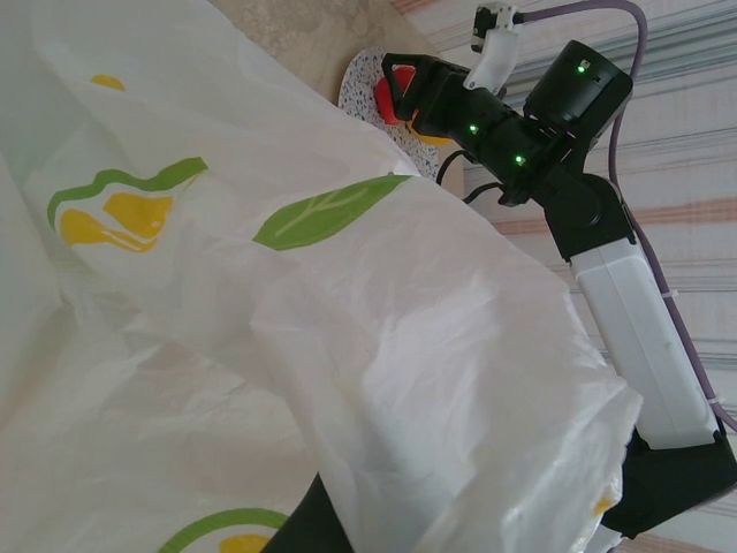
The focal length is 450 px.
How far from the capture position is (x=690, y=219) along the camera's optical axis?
678 millimetres

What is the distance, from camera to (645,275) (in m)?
0.358

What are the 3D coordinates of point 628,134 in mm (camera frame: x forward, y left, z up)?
(716, -426, 224)

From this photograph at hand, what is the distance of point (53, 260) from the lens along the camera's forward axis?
232 mm

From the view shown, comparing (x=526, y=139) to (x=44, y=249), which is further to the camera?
(x=526, y=139)

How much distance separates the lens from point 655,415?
0.375 m

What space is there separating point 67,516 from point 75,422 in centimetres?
4.4

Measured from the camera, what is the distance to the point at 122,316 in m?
0.255

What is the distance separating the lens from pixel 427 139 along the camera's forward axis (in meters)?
0.627

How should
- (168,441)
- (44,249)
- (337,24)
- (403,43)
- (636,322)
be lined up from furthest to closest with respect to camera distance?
(403,43) > (337,24) > (636,322) > (168,441) > (44,249)

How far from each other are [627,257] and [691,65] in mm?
514

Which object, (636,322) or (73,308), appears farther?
(636,322)

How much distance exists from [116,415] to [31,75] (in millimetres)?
185

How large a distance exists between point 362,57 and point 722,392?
70.0cm

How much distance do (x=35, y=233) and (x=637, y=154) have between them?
31.22 inches

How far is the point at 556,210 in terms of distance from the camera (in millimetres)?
378

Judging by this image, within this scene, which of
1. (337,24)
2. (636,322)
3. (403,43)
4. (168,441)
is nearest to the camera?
(168,441)

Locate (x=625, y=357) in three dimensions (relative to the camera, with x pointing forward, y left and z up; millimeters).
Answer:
(377, -222, -71)

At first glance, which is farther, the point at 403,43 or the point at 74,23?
the point at 403,43

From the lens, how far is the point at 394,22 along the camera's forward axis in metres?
0.587

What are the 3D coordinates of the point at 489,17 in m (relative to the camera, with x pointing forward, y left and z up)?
(0.400, -0.113, 0.230)

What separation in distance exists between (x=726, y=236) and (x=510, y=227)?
12.37 inches

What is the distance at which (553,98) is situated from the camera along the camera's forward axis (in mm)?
367
